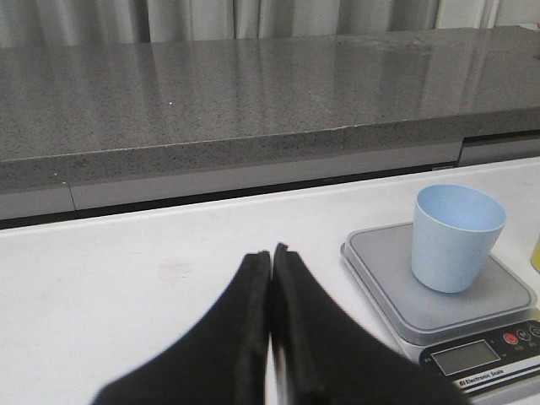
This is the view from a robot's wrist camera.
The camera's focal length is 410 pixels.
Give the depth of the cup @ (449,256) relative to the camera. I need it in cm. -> 36.1 cm.
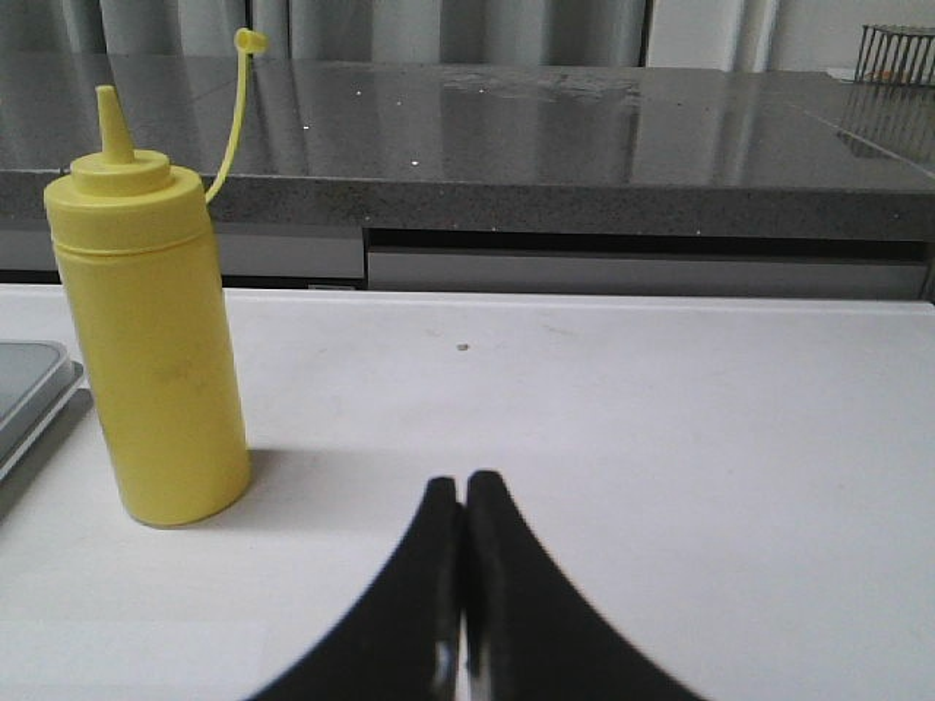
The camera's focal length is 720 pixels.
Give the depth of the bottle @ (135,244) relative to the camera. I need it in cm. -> 28.5 cm.
